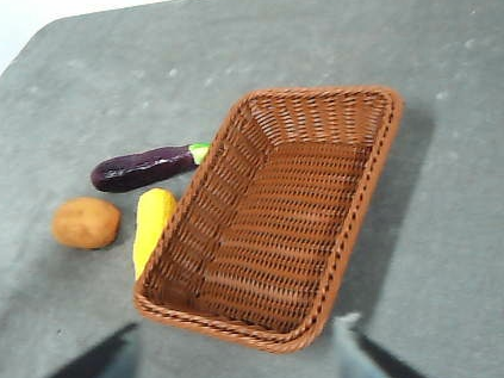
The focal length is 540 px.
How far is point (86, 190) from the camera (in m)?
0.727
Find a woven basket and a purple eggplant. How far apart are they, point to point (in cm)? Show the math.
Woven basket: at (244, 268), depth ≈ 53.2 cm
Purple eggplant: at (123, 173), depth ≈ 66.0 cm
Offset in the image plane ≈ 18.5 cm
Depth offset = 66.0 − 53.2 = 12.8 cm
Total distance = √(offset in the image plane² + depth offset²) = √(18.5² + 12.8²) = 22.5 cm
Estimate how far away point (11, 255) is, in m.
0.706
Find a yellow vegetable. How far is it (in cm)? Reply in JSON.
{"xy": [157, 203], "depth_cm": 58.8}
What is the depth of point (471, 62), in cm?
59.5
